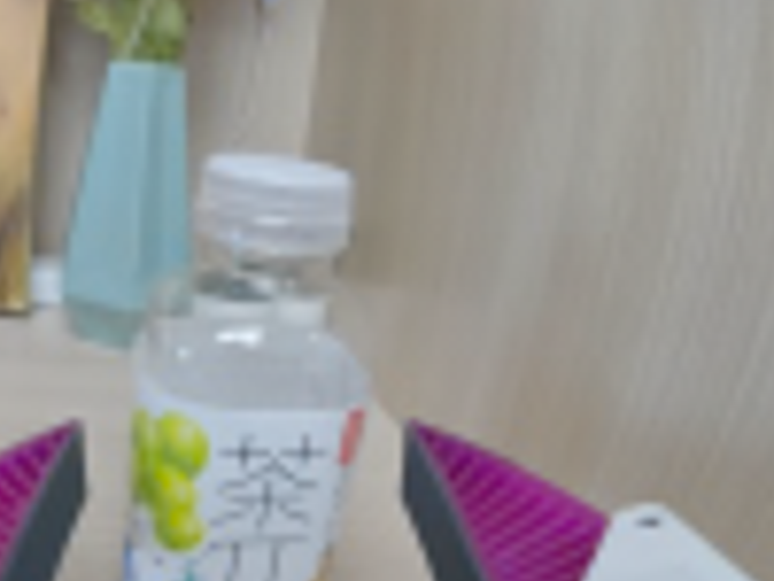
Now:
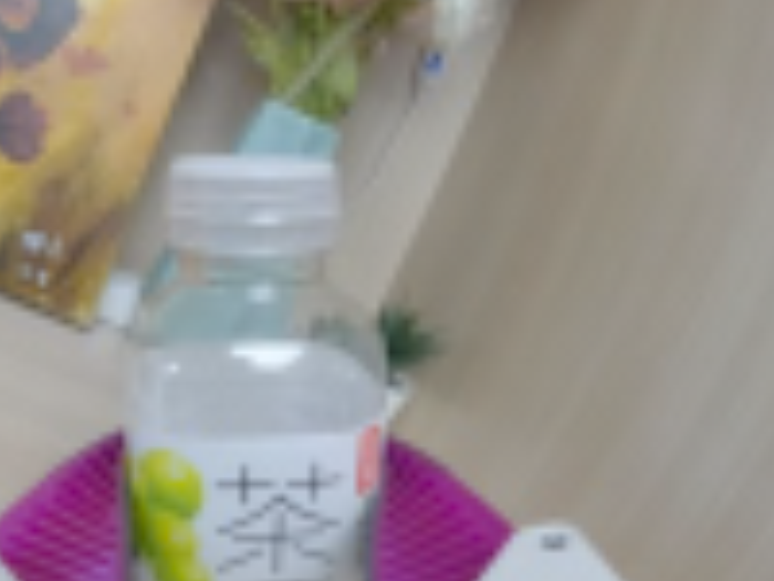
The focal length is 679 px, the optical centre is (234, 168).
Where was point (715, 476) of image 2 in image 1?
[593, 259]
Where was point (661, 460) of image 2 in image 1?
[543, 262]
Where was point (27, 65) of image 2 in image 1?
out of view
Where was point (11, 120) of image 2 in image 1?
out of view
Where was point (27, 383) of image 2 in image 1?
out of view
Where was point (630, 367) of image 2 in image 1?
[494, 189]
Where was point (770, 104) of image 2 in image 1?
out of view
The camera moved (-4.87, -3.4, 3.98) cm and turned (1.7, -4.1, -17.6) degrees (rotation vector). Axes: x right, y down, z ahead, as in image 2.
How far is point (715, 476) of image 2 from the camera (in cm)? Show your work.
In image 1: (593, 259)
Lens distortion: too large to triangulate
Estimated depth ≈ 19.7 cm
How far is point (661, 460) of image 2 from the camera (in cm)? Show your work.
In image 1: (543, 262)
Lens distortion: too large to triangulate
Estimated depth ≈ 23.1 cm
